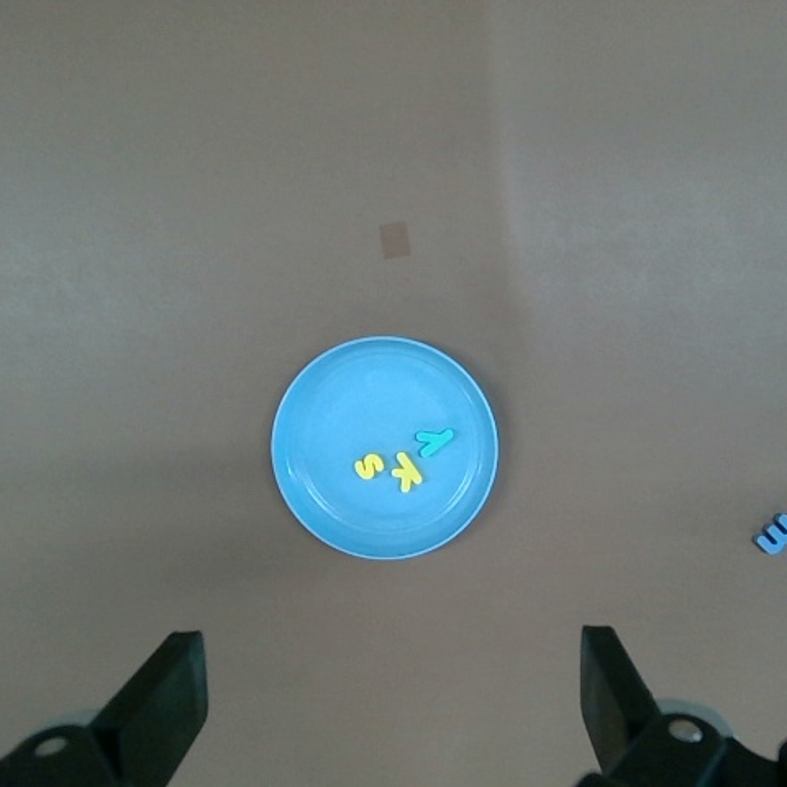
Prompt: what's the side-to-side gap from the fingers to the blue plate near (356, 409)
(in centimeters)
Response: 6.2 cm left

Prompt: For the tool to point directly at the blue plate near (356, 409), does it move up or down in the camera picture?
Response: up

Prompt: Can you tell how far the blue plate near (356, 409) is from the camera, in centimeters?
Response: approximately 57.0 cm

